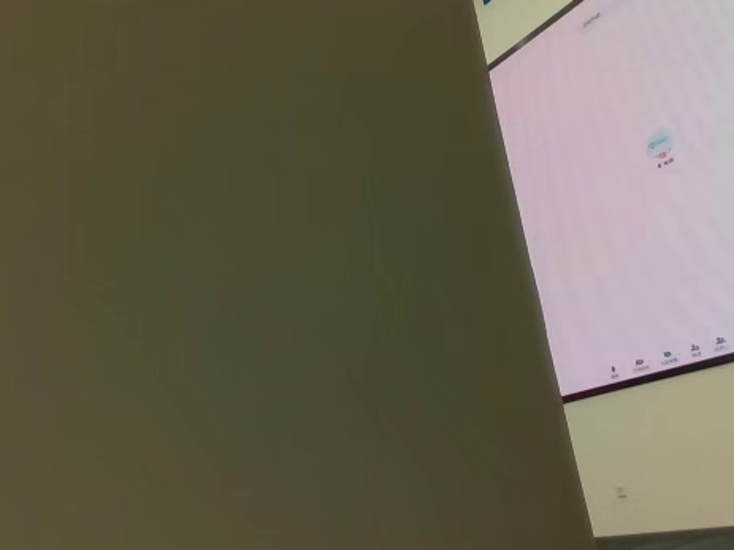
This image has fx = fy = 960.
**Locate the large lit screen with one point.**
column 676, row 173

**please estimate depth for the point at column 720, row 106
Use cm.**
502.4 cm.

